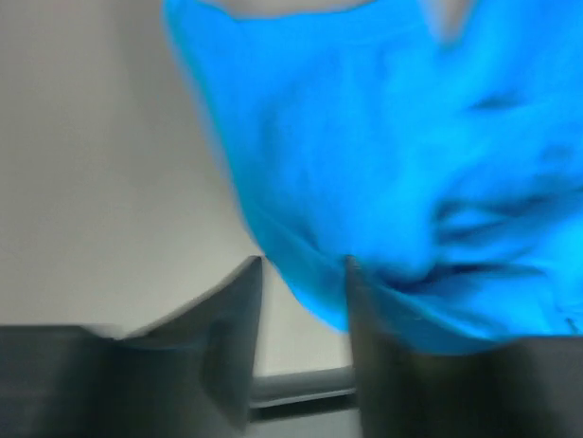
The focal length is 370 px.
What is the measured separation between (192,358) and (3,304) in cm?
20.6

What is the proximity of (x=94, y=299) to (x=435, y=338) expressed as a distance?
19.9 cm

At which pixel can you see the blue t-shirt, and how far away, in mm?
[390,159], 217 mm

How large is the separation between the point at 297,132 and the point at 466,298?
139 mm

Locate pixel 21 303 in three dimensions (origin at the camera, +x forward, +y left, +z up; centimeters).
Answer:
(20.0, 14.5, -4.6)

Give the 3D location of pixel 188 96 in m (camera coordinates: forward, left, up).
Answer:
(0.188, 0.052, 0.062)

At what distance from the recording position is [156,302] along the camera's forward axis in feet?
0.72

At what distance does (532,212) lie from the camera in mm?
246

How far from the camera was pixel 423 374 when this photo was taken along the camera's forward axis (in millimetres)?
47

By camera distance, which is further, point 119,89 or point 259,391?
point 259,391

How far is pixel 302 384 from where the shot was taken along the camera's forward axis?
0.28 m

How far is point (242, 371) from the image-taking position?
8.6 cm

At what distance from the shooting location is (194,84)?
0.611 feet

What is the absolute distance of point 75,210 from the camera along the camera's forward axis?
0.630 feet

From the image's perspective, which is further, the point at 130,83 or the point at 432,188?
the point at 432,188

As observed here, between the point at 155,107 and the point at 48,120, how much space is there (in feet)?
0.16

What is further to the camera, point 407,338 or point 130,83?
point 130,83

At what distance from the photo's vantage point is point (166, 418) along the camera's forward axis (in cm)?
5.0
